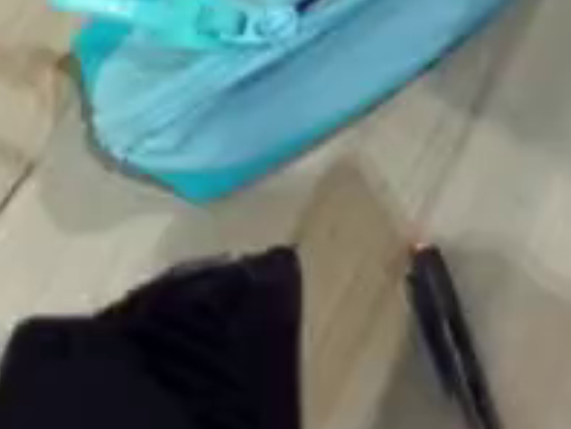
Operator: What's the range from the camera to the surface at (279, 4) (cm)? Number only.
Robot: 30.3
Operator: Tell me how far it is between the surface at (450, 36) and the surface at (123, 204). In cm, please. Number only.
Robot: 14.0
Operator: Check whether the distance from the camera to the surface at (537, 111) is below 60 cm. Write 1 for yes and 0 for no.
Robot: 1
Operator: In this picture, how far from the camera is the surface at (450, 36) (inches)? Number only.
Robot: 15.8
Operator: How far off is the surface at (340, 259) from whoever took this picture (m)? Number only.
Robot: 0.393
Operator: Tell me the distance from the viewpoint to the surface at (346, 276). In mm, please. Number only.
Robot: 391
